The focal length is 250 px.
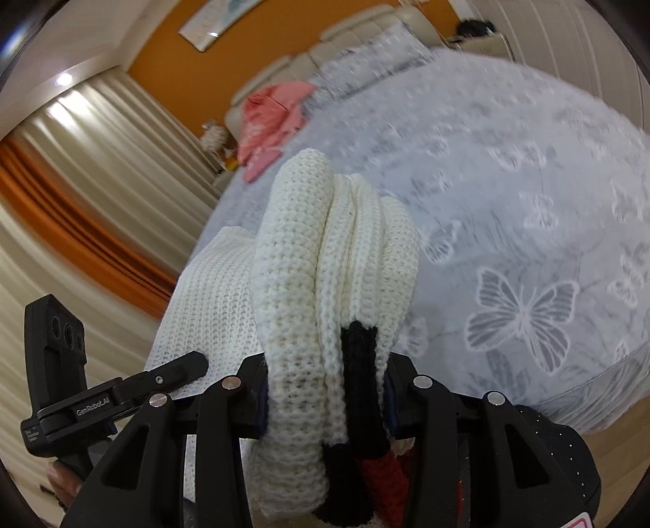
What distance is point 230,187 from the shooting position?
4.769ft

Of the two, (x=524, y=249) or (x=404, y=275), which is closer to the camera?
(x=404, y=275)

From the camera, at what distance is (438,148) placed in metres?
0.47

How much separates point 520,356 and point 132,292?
5.875 ft

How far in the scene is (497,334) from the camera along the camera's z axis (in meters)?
0.23

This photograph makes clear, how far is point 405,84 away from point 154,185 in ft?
6.26

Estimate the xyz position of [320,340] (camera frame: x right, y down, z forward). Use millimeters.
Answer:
(-2, 26, 98)

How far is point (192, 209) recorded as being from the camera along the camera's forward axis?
189.6 centimetres

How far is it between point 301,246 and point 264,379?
56 mm

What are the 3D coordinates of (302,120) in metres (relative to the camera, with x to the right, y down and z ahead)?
(-0.147, -0.922, 1.308)

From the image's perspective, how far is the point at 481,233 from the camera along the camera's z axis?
12.32 inches

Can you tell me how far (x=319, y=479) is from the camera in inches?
3.19

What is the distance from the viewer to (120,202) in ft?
4.34

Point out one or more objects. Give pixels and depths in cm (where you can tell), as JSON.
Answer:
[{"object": "red strip", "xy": [384, 471]}, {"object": "black knit band", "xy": [360, 366]}, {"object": "sweater", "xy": [309, 284], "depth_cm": 10.4}]

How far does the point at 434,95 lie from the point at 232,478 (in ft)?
3.20

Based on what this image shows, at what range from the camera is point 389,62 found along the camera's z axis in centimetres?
102.5

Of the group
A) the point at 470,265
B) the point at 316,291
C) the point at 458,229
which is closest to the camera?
the point at 316,291

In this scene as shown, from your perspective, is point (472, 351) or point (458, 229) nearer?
point (472, 351)
